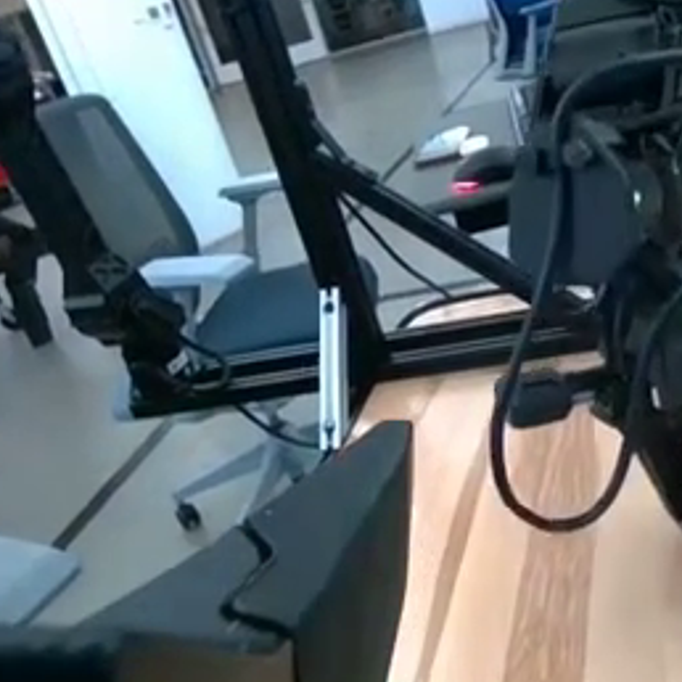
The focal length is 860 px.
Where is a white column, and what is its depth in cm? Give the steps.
Location: (107, 17)
Opposite edges: (51, 51), (168, 0)
Size in pixels = √((168 − 51)² + (51 − 0)²) = 128 px
Physical size ≈ 56.0 cm
Distance = focal length × physical size / size in pixels = 860 × 56.0 / 128 = 376.2 cm
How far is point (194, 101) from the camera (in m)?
4.05
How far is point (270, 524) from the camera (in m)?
0.07
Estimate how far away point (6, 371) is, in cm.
378.3
